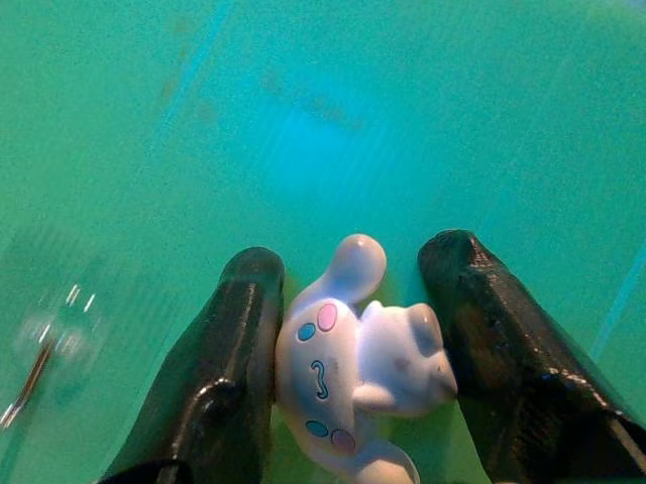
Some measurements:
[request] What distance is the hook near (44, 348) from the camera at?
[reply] 4.4 in
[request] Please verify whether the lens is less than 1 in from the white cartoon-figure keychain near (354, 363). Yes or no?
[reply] no
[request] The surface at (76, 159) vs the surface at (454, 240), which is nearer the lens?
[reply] the surface at (454, 240)
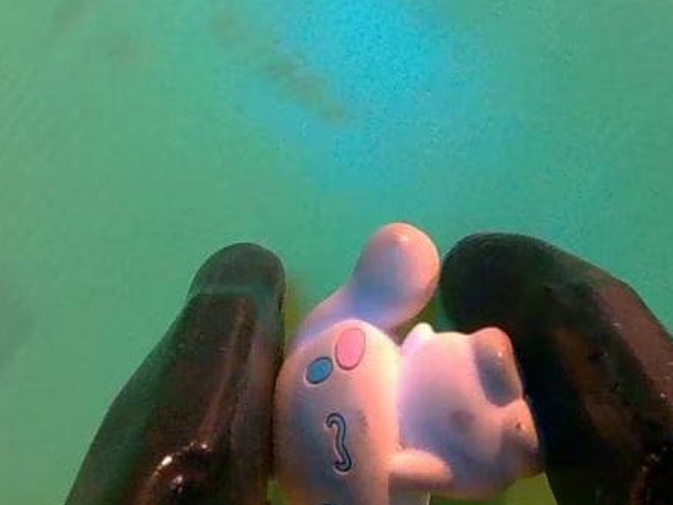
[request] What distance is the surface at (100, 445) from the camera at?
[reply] 2.5 in
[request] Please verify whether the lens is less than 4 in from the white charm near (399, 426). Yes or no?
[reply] yes
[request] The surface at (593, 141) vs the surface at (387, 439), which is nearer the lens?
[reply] the surface at (387, 439)
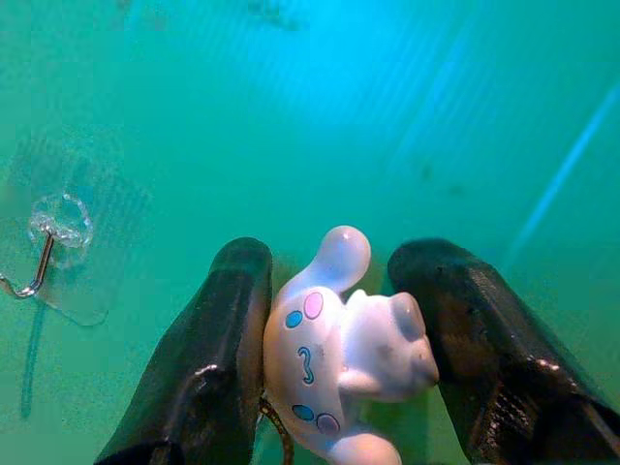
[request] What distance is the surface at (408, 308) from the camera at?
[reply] 3.1 in
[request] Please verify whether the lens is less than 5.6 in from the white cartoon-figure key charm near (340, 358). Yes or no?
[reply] yes
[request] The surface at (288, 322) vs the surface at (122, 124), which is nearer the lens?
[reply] the surface at (288, 322)
